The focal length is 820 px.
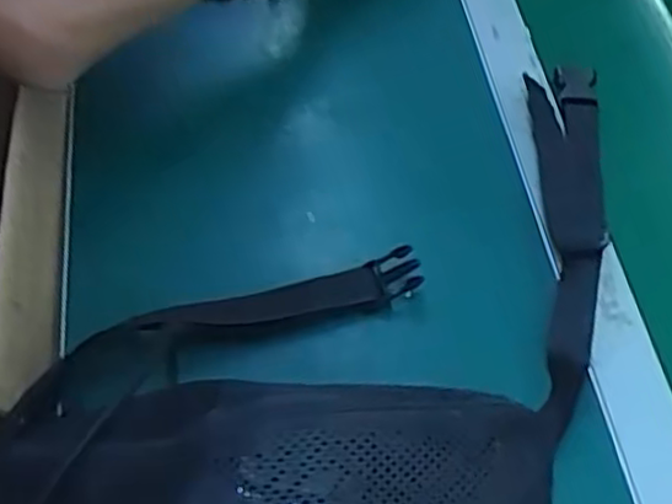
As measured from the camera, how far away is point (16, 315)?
0.486m

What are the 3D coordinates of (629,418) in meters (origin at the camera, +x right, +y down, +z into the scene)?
(0.167, 0.095, 0.455)

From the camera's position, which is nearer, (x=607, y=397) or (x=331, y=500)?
(x=331, y=500)

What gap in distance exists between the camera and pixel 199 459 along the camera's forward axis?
358 millimetres

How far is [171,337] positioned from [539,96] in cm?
30.2

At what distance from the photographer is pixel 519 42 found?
2.018 ft

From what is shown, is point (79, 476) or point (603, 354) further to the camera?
point (603, 354)

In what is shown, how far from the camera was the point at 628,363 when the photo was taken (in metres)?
0.471

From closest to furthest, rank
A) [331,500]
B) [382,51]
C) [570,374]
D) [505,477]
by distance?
[331,500] < [505,477] < [570,374] < [382,51]

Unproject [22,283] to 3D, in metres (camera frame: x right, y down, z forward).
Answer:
(-0.183, 0.019, 0.495)

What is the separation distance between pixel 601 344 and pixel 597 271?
0.046 metres

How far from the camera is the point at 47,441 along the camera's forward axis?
0.412 meters

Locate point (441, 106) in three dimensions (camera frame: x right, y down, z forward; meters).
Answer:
(0.085, -0.117, 0.657)

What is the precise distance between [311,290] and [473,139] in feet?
0.655

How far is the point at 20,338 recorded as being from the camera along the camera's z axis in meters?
0.481

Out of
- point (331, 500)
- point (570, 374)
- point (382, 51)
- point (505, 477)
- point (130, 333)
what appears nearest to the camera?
point (331, 500)

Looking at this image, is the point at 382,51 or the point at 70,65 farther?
the point at 382,51

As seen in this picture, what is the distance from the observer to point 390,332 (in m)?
0.499

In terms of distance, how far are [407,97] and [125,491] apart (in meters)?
0.415

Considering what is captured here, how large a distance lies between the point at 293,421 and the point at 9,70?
30.1cm

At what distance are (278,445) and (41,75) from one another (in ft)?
0.959

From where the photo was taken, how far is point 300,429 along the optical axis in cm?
35.4

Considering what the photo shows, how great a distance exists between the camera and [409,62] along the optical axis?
672 millimetres
